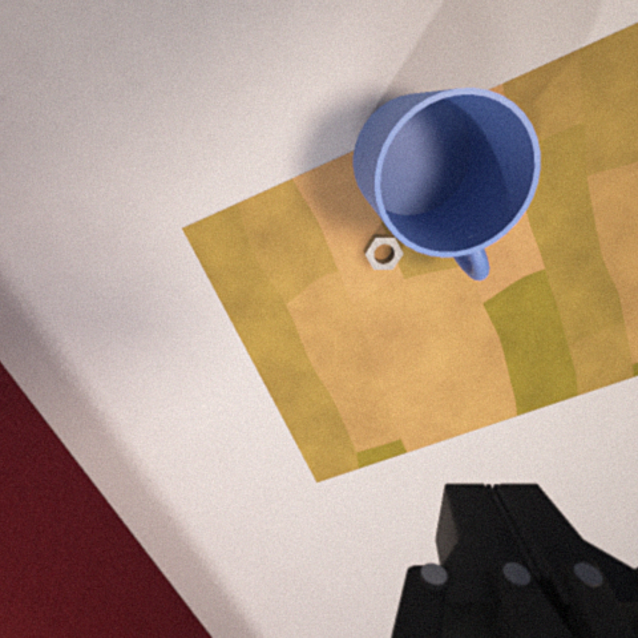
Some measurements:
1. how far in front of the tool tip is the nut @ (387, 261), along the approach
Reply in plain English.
About 0.284 m along the axis.
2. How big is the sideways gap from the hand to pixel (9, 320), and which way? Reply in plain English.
I'd say 0.288 m left.
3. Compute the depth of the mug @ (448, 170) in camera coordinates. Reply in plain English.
Its depth is about 0.363 m.
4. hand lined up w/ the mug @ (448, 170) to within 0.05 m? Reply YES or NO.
NO
